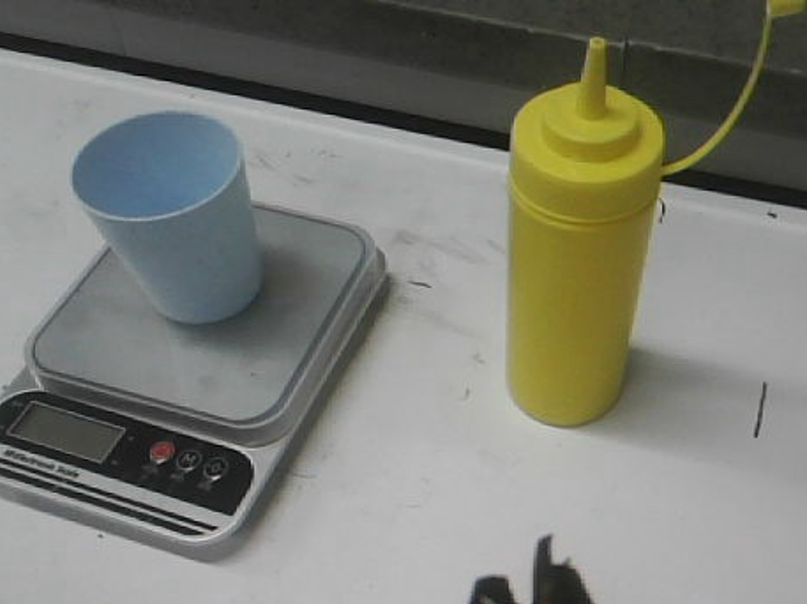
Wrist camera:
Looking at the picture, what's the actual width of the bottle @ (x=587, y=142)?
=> 5.8 centimeters
